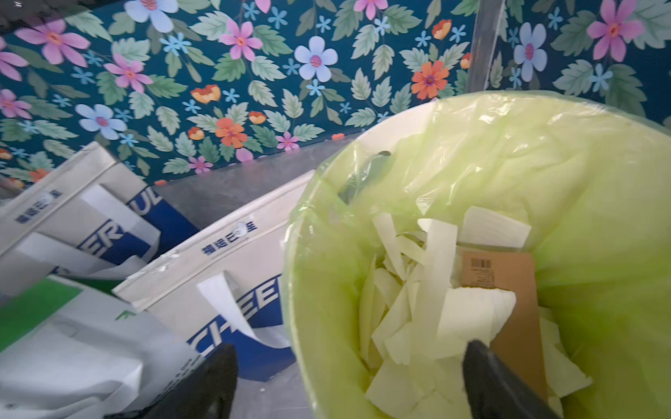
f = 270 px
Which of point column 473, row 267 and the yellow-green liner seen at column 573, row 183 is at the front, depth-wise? The yellow-green liner seen at column 573, row 183
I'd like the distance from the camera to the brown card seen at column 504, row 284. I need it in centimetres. ~28.9 centimetres
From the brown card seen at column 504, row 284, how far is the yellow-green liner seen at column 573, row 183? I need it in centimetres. ~12.6 centimetres
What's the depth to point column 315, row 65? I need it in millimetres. ~544 millimetres
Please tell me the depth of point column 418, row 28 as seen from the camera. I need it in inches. ~19.8 inches
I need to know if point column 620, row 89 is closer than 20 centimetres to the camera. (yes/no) No
